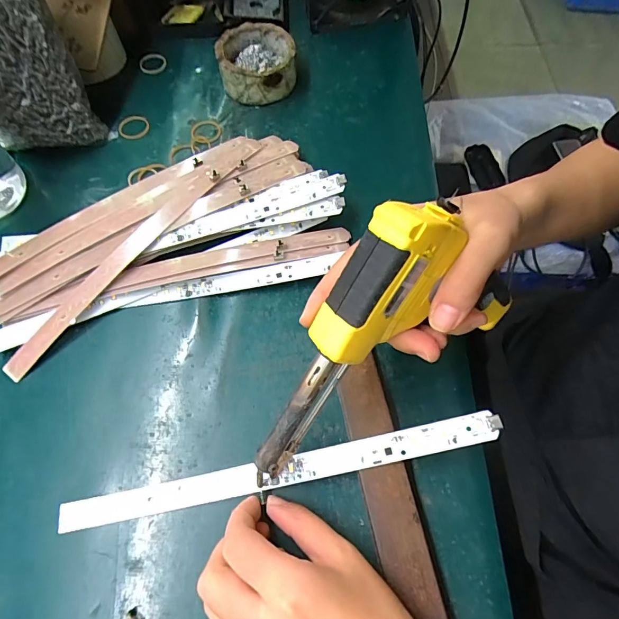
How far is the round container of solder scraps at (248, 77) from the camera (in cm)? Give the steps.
Endpoints: (255, 22), (255, 105)
Real size ≈ 8.9 cm
Apparent size = 105 − 22 = 83 px
Focal length ≈ 400 px
Distance from the camera = focal length × real size / apparent size = 400 × 8.9 / 83 = 42.9 cm
